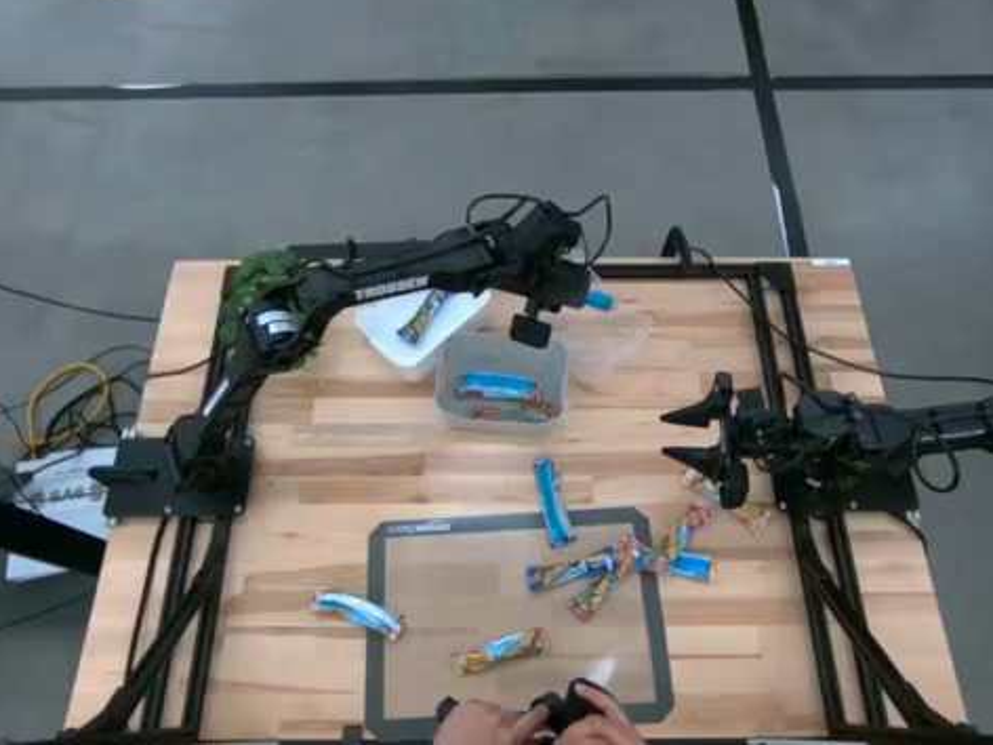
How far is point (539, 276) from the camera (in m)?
0.91
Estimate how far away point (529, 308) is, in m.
0.97
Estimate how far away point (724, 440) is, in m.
0.88
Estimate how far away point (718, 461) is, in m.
0.84
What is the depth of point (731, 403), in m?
0.92
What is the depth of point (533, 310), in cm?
96.9
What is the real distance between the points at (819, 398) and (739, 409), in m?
0.09
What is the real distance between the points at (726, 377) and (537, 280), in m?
0.29
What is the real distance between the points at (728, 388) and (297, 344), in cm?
55.6
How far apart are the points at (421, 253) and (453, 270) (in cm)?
4.5
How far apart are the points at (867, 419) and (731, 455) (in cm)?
17.6
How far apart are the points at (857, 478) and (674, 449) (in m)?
0.27
